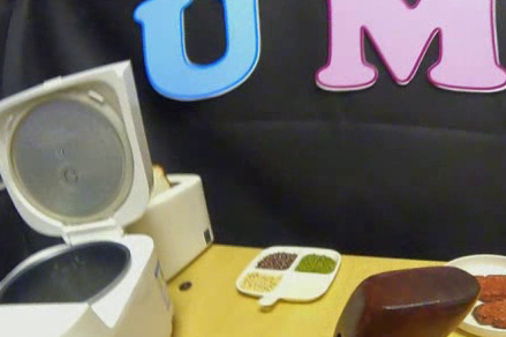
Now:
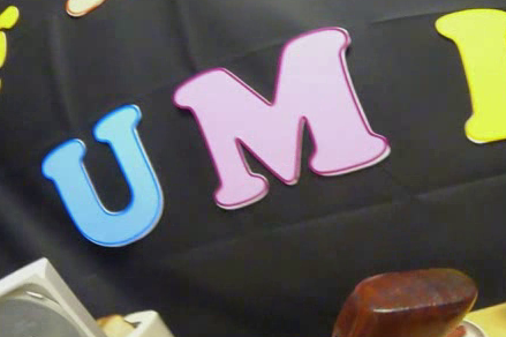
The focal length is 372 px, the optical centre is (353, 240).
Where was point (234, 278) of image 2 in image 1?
[299, 168]
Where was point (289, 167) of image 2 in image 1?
[406, 69]
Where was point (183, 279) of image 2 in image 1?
[240, 153]
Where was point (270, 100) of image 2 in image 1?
[411, 4]
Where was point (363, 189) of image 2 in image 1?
[469, 114]
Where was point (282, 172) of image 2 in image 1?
[398, 71]
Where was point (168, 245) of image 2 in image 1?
[242, 110]
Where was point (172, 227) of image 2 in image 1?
[254, 93]
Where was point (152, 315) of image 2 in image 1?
[194, 180]
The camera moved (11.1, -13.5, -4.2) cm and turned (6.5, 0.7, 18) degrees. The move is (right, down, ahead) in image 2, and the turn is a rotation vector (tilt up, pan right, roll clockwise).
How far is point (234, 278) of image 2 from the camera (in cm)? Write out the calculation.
Same point in image 1: (299, 168)
Lens distortion: too large to triangulate
Depth ~ 79.1 cm
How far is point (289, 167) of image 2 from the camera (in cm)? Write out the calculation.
Same point in image 1: (406, 69)
Lens distortion: too large to triangulate
Depth ~ 69.2 cm
